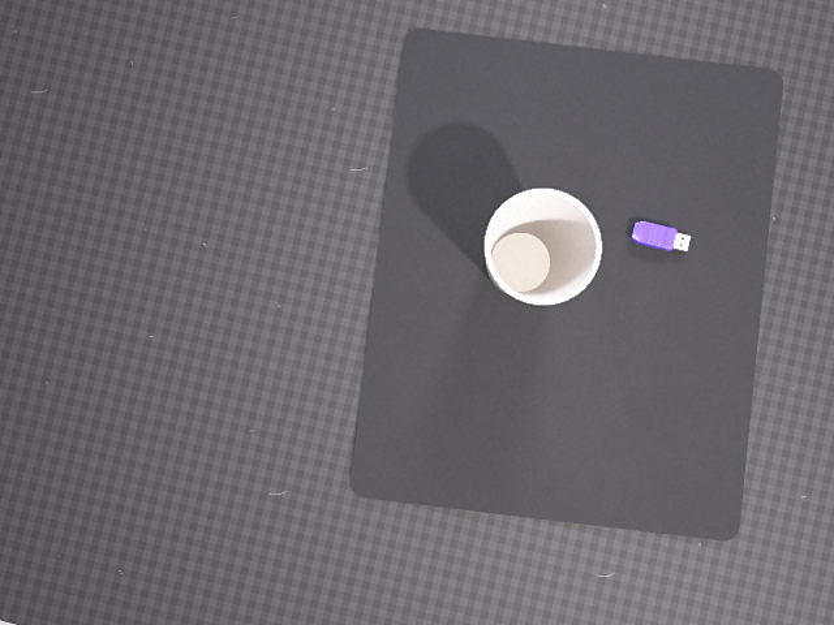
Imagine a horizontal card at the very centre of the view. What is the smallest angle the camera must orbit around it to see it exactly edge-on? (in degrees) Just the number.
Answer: 88
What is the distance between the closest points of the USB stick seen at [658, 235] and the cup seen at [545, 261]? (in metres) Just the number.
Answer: 0.06
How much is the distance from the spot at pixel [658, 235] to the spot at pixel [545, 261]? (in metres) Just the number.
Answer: 0.09
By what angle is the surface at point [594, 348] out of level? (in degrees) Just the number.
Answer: 0
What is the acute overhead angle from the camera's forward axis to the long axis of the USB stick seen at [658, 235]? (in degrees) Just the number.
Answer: 76
